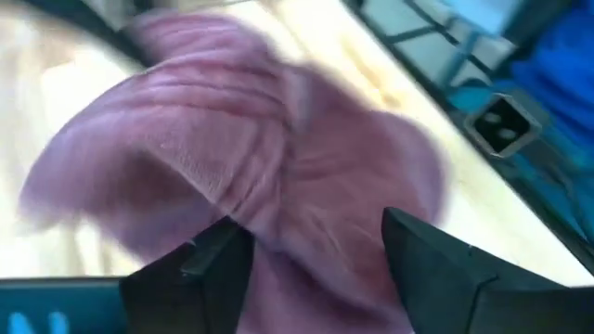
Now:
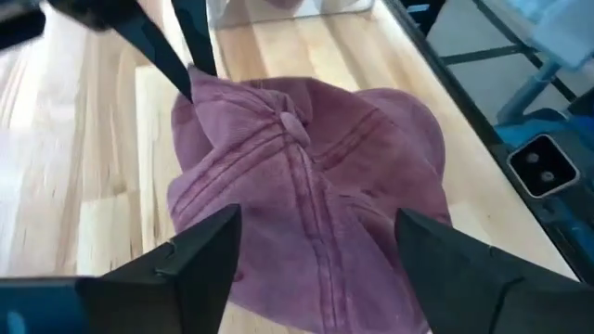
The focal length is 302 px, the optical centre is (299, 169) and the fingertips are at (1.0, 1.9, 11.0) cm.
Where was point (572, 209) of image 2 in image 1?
[532, 162]
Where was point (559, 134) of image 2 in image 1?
[512, 90]
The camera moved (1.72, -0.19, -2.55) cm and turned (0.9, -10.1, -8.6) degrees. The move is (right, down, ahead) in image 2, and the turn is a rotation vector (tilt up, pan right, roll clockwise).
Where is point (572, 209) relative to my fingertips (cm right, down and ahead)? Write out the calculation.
In image 1: (532, 162)
Lens distortion: small
Without the rotation = (532, 162) rotated by (-0.9, 10.1, 8.6) degrees = (629, 212)
Parallax in x = 629 - 572 = 57 px
Pixels from centre = 629 - 299 = 330 px
Depth = (focal length · move right - pixels from centre · move ahead) / parallax = (302 · 1.72 - 330 · (-2.55)) / 57 = (519.44 - (-841.5)) / 57 = 1360.94 / 57 = 23.9 cm
Right of the camera ≈ 21.9 cm
Down from the camera ≈ 3.2 cm
Offset = (right, down, depth) - fingertips = (21.9, 3.2, 23.9) - (1.0, 1.9, 11.0) = (20.9, 1.3, 12.9) cm
Between the fingers? no
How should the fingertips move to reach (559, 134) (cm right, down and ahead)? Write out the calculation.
In image 1: (512, 90)
Lens distortion: small
Without the rotation = (512, 90) rotated by (-0.9, 10.1, 8.6) degrees = (614, 125)
Parallax in x = 614 - 559 = 55 px
Pixels from centre = 614 - 299 = 315 px
Depth = (focal length · move right - pixels from centre · move ahead) / parallax = (302 · 1.72 - 315 · (-2.55)) / 55 = (519.44 - (-803.25)) / 55 = 1322.69 / 55 = 24.0 cm
Right of the camera ≈ 21.0 cm
Down from the camera ≈ -2.9 cm
Offset = (right, down, depth) - fingertips = (21.0, -2.9, 24.0) - (1.0, 1.9, 11.0) = (20.0, -4.8, 13.0) cm
Between the fingers? no
